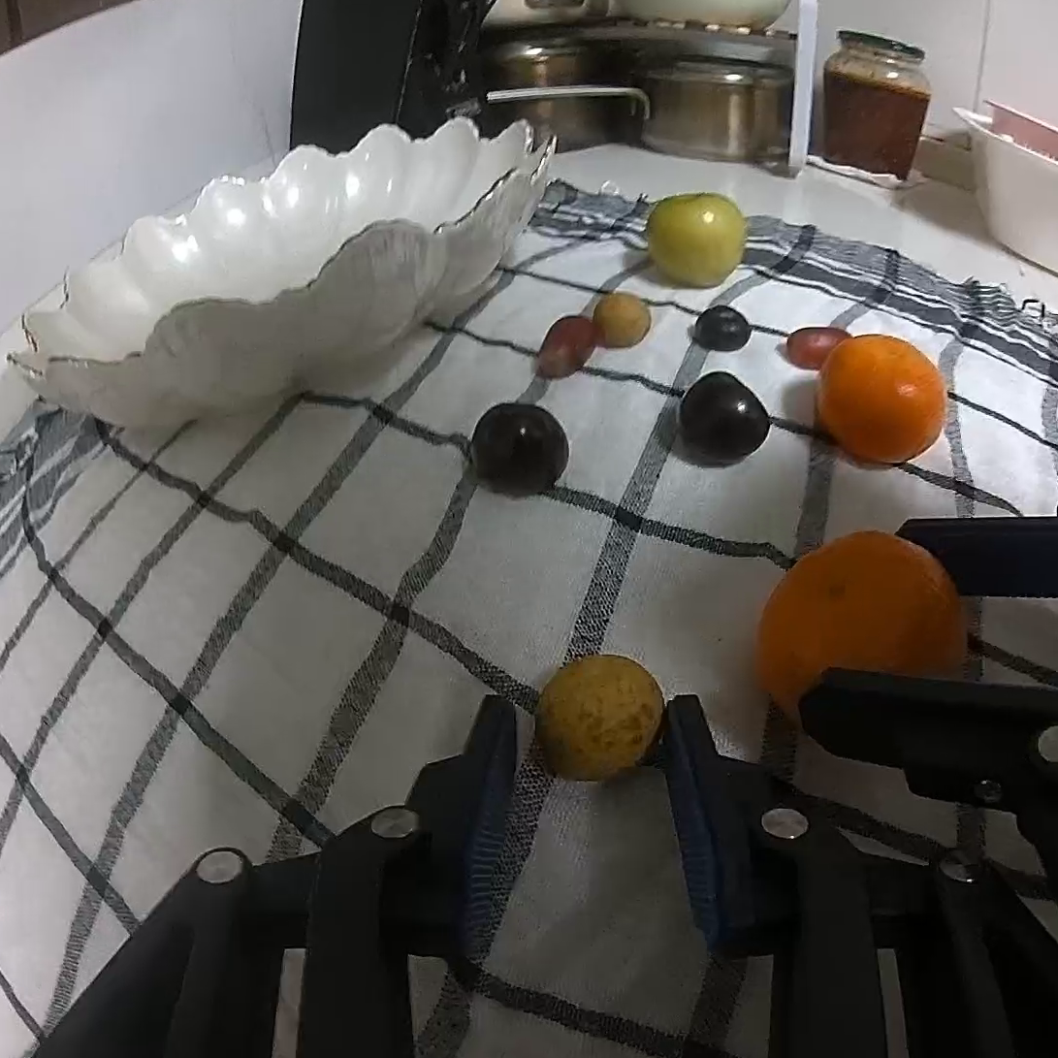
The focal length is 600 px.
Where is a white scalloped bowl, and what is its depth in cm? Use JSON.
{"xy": [288, 274], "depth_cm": 29.3}
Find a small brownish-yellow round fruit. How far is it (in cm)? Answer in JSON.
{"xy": [600, 708], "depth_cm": 10.8}
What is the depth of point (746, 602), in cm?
15.0
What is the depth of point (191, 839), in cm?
11.1
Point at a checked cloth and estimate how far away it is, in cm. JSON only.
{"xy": [148, 652], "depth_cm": 14.5}
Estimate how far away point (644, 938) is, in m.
0.10
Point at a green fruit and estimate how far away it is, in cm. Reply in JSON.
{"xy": [697, 236], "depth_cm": 23.3}
